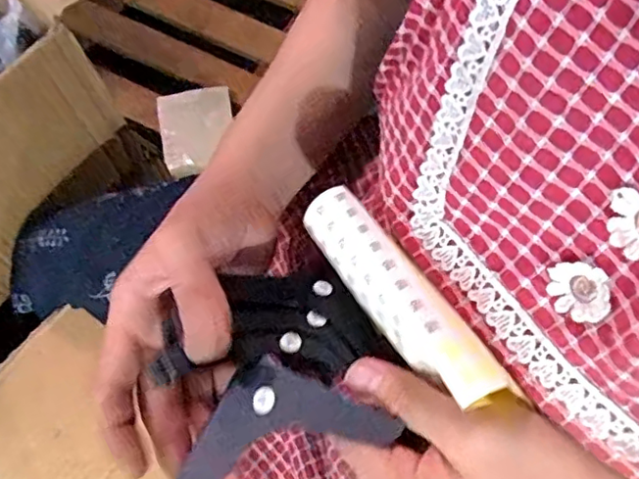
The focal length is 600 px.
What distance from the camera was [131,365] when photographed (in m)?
0.31

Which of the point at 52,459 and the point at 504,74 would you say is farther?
the point at 52,459

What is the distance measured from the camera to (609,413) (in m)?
0.22

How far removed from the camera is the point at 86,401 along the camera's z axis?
1.738 ft

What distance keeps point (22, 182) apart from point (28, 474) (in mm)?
287

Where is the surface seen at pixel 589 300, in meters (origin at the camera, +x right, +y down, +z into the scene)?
(0.101, 0.023, 0.223)

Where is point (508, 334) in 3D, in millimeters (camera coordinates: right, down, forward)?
(78, 39, 245)

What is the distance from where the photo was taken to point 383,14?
400 mm

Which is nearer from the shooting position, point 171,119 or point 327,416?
point 327,416

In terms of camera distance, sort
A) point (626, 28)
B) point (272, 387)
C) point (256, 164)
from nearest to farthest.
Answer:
point (626, 28), point (272, 387), point (256, 164)

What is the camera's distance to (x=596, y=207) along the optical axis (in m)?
0.22

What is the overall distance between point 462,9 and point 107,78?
3.408 ft

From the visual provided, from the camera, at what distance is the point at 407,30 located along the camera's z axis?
0.28m

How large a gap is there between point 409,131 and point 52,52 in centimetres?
45.3

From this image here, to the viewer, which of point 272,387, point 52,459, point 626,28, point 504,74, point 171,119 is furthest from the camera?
point 171,119

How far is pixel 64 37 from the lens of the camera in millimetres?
602

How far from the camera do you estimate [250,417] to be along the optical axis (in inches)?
10.88

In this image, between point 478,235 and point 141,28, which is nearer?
point 478,235

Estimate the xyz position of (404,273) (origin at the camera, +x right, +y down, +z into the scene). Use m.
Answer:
(0.036, 0.015, 0.255)

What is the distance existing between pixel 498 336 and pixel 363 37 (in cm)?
23.6

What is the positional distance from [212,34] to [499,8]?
3.880 ft

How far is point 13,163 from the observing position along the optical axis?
613 mm

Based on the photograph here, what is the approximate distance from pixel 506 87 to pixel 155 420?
9.08 inches
